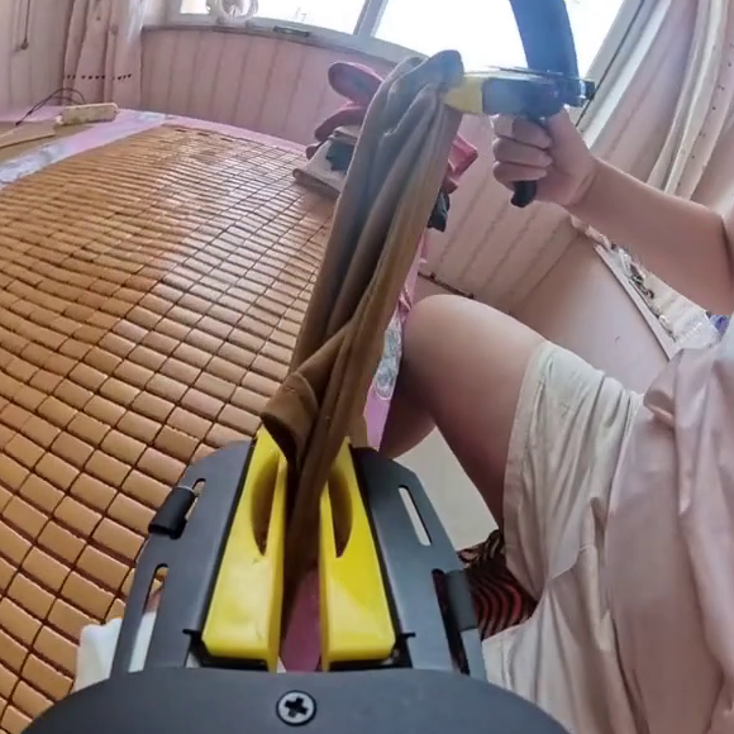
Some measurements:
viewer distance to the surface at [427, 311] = 21.2 inches
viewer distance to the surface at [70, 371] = 10.7 inches
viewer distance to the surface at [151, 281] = 15.4 inches
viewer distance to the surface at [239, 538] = 2.8 inches
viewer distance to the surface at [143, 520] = 8.5 inches
